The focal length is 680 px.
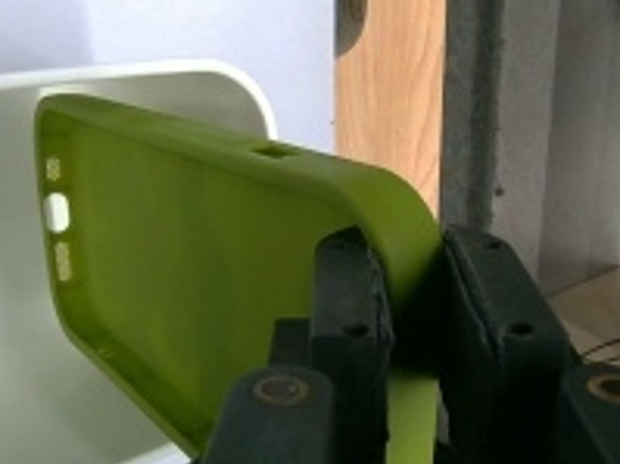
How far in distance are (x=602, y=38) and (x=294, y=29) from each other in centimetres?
154.3

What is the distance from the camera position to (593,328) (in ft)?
4.893

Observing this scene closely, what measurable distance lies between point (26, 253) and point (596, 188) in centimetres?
172.6

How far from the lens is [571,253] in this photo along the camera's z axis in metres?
1.714

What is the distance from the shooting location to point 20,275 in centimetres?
23.5

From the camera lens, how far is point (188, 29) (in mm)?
257

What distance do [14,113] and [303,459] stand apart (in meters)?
0.197

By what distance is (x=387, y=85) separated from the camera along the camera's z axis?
355mm

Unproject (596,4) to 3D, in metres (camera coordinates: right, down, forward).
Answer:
(0.675, -0.535, 1.559)

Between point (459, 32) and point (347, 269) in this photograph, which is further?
point (459, 32)

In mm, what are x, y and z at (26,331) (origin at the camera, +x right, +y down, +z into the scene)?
(-98, 35, 239)

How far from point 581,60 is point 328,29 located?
4.754 ft

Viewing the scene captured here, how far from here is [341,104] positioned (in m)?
0.338

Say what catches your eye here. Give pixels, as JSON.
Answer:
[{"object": "rubbery green phone case", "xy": [204, 291]}]

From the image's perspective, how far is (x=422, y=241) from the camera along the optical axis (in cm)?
9.6

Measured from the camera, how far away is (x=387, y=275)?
93 mm

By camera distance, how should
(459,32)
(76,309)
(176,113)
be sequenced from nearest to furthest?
(176,113) < (76,309) < (459,32)
